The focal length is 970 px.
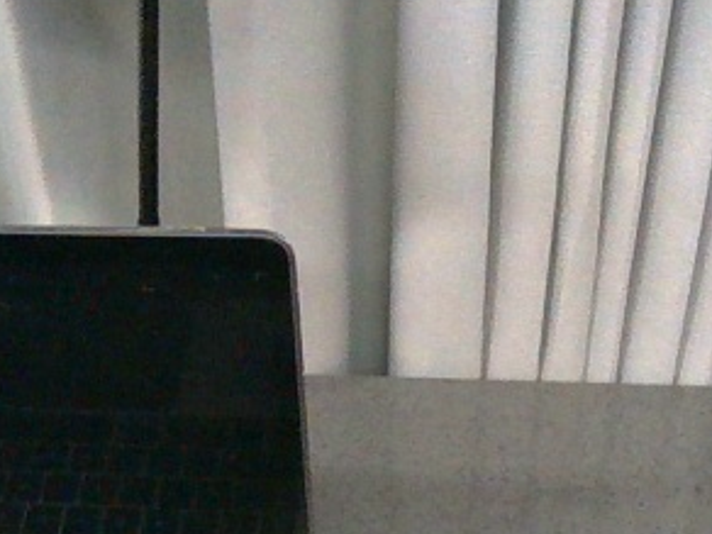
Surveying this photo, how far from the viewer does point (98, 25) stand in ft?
1.81

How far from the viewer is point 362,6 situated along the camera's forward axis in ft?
1.78

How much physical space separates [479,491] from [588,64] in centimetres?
23.3

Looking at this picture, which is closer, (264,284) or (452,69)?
(264,284)

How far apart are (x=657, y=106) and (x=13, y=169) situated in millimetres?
371

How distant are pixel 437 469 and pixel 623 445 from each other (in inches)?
4.39

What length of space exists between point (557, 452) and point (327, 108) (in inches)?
9.17

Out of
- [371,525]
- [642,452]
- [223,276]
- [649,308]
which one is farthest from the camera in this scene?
[649,308]

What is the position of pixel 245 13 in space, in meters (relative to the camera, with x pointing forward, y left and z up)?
(0.521, 0.057, 0.130)

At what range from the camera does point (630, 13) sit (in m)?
0.51

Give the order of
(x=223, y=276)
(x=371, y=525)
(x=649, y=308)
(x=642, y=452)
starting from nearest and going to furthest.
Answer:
1. (x=223, y=276)
2. (x=371, y=525)
3. (x=642, y=452)
4. (x=649, y=308)

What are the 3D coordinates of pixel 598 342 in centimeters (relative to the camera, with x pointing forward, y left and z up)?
(60.8, -15.3, -4.8)

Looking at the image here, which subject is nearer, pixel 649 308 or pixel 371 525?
pixel 371 525

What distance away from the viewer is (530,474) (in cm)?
52.8

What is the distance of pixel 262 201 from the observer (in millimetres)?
571

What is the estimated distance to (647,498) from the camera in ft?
1.67

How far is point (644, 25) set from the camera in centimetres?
50.6

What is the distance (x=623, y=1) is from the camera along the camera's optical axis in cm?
50.3

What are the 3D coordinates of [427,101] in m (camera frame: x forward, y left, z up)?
(0.536, -0.039, 0.089)

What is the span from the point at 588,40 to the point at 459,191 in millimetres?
106

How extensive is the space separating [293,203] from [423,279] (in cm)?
9.0

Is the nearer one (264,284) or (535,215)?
(264,284)

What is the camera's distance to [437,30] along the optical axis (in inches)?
20.28
